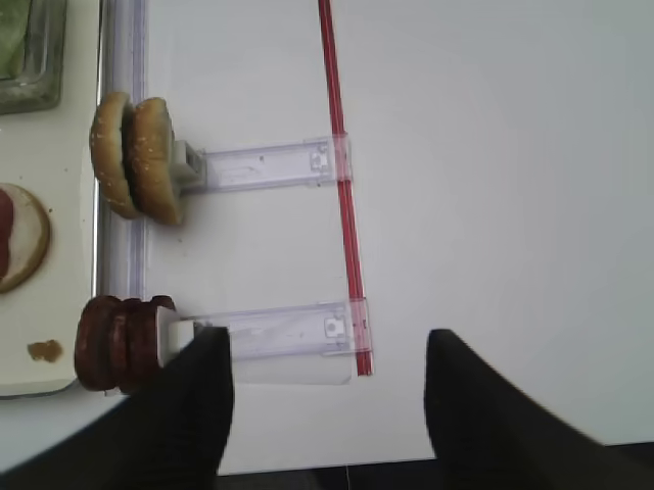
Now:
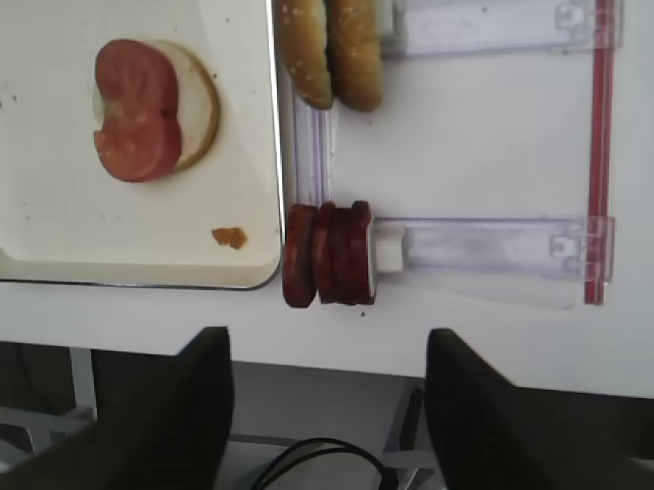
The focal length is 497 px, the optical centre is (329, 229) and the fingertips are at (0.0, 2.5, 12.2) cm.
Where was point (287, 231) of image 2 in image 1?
[84, 313]
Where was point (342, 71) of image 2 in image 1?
[139, 183]
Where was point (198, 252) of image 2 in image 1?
[12, 370]
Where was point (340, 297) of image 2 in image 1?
[139, 380]
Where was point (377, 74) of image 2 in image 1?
[165, 183]
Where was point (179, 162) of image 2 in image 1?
[4, 281]
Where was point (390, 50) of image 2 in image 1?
[194, 185]
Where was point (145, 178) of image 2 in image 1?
out of view
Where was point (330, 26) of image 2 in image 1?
[126, 147]
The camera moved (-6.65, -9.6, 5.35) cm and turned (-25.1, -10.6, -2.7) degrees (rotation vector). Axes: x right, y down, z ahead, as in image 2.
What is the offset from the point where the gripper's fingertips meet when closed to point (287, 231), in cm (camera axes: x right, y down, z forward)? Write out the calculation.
Match in image 1: (84, 313)
Lens distortion: small
With the camera's turn undone = (84, 313) rotated by (25.1, 10.6, 2.7) degrees = (188, 83)
Parallax in y = 83 − 231 = -148 px
Pixels from centre = 83 − 229 = -146 px
Depth = (focal length × move down − pixels from centre × move ahead) / parallax = (497 × (-9.6) − (-146) × 5.35) / (-148) = (-4771.2 − (-781.1)) / (-148) = -3990.1 / (-148) = 27.0 cm
Right of the camera = (x − centre x) × depth / focal length = (287 − 329) × 27.0 / 497 = -2.3 cm
Down from the camera = (y − centre y) × depth / focal length = (231 − 229) × 27.0 / 497 = 0.1 cm
From the fingertips = (right, down, depth) − fingertips = (-2.3, 0.1, 27.0) − (0.0, 2.5, 12.2) = (-2.3, -2.4, 14.8) cm
Would closing now pinch that exact spot? no
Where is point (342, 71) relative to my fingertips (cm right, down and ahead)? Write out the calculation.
Match in image 1: (139, 183)
Lens distortion: small
With the camera's turn undone = (139, 183) rotated by (25.1, 10.6, 2.7) degrees = (227, -61)
Parallax in y = -61 − 71 = -132 px
Pixels from centre = -61 − 229 = -290 px
Depth = (focal length × move down − pixels from centre × move ahead) / parallax = (497 × (-9.6) − (-290) × 5.35) / (-132) = (-4771.2 − (-1551.5)) / (-132) = -3219.7 / (-132) = 24.4 cm
Right of the camera = (x − centre x) × depth / focal length = (342 − 329) × 24.4 / 497 = 0.6 cm
Down from the camera = (y − centre y) × depth / focal length = (71 − 229) × 24.4 / 497 = -7.8 cm
From the fingertips = (right, down, depth) − fingertips = (0.6, -7.8, 24.4) − (0.0, 2.5, 12.2) = (0.6, -10.3, 12.2) cm
Would closing now pinch that exact spot? no
